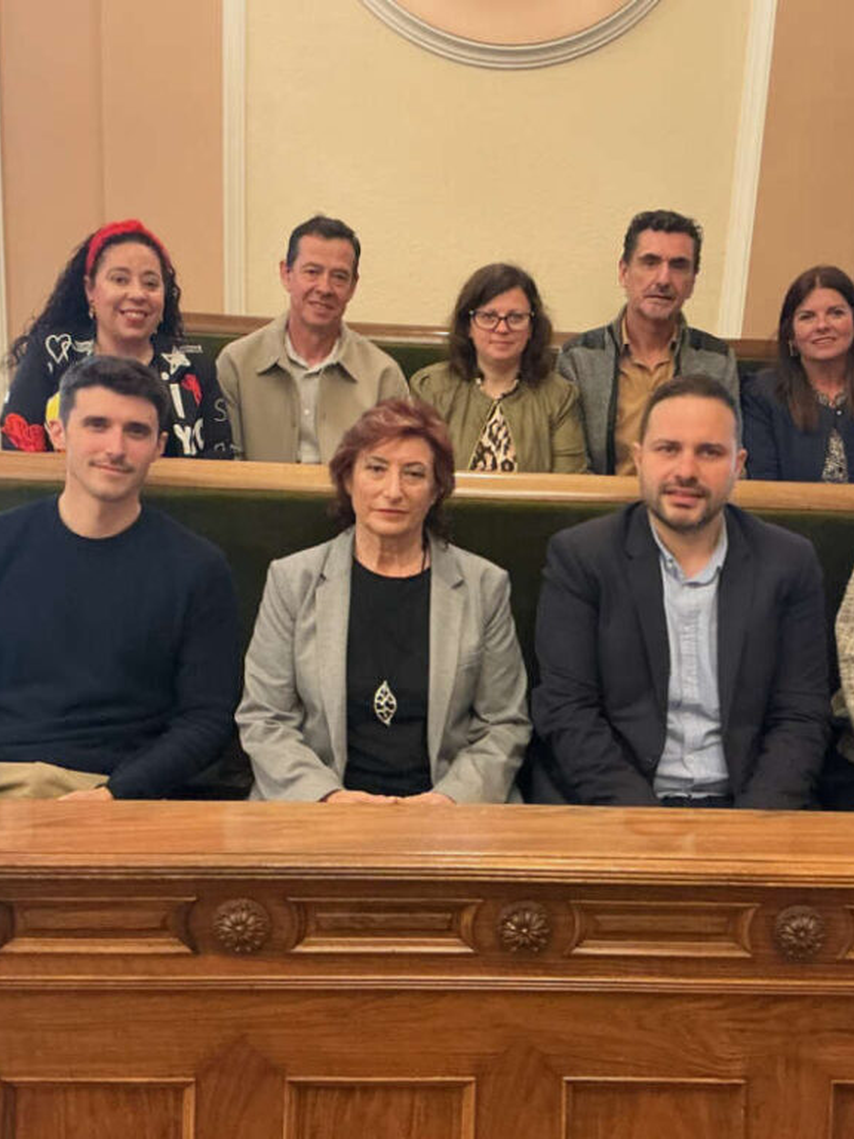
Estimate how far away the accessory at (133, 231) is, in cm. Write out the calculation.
Opposite edges: (84, 262), (169, 255)
Physical size ~ 18.2 cm
Size in pixels = sqrt((169 - 84)**2 + (262 - 255)**2) = 85 px
Focal length ~ 1230 px
Depth = focal length * physical size / size in pixels = 1230 * 18.2 / 85 = 263.4 cm
